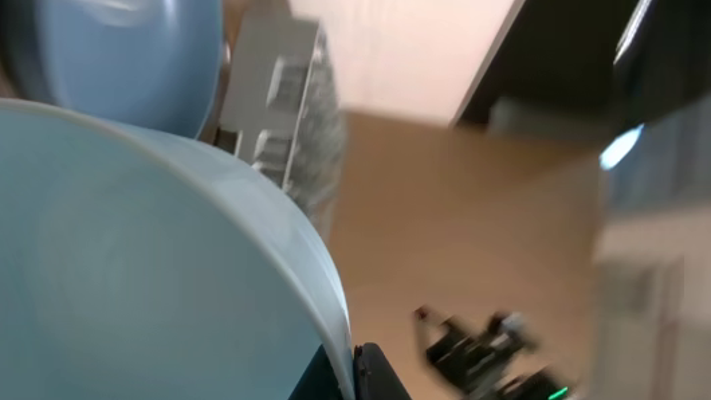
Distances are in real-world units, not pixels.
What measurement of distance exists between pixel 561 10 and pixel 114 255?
30.51 inches

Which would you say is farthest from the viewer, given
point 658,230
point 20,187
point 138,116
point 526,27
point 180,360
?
point 658,230

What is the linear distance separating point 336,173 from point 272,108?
47.3 cm

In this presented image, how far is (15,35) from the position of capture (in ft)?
0.701

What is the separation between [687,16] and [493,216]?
193.3 centimetres

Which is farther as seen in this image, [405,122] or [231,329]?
[405,122]

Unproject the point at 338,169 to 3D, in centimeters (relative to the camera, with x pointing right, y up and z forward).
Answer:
(-4.0, 6.9, 101.2)

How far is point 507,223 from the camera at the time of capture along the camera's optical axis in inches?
44.29

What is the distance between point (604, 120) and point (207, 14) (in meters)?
1.095

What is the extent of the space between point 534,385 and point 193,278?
22.43 inches

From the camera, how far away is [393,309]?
43.73 inches

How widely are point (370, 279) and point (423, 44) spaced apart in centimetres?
58.6

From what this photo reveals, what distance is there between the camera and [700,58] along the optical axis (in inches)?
84.62

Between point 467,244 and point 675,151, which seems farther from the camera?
point 675,151

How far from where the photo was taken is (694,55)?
7.126 ft

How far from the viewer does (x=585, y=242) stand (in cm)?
111.4

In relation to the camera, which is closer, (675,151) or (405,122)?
(405,122)

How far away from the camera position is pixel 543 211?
1.126 metres

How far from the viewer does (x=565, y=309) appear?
1.094 m

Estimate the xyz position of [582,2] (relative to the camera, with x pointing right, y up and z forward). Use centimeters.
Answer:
(35.4, 30.9, 69.1)

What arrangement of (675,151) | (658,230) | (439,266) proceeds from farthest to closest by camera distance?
(658,230), (675,151), (439,266)

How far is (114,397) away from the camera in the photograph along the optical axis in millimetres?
142

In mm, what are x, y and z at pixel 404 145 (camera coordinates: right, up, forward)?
(128, 143, 1164)
